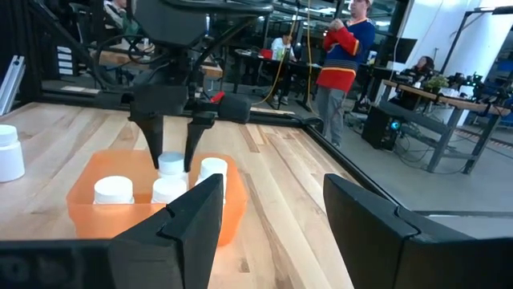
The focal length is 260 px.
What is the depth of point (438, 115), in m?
3.083
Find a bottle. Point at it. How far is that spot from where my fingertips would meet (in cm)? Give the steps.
Where the fingertips would meet: pixel (279, 188), depth ~ 10.9 cm
Bottle: pixel (17, 169), depth ~ 36.3 cm
Ahead = object depth - fingertip depth = 36.3 - 10.9 = 25.4 cm
Right of the fingertips ~ -34.4 cm
Down from the fingertips ~ 1.8 cm
Distance = sqrt(ahead**2 + right**2 + down**2) = sqrt(25.4**2 + (-34.4)**2 + 1.8**2) = 42.8 cm
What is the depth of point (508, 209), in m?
2.523
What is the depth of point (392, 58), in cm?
355.4
